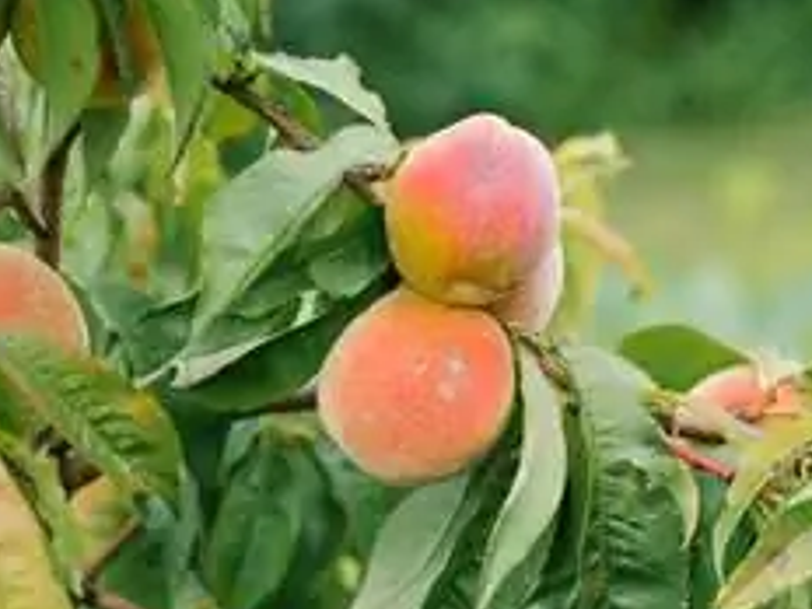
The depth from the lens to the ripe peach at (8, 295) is 1.48 m.
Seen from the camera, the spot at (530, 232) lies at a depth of 1.48 m.
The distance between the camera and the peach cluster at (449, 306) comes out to 1.49 m.
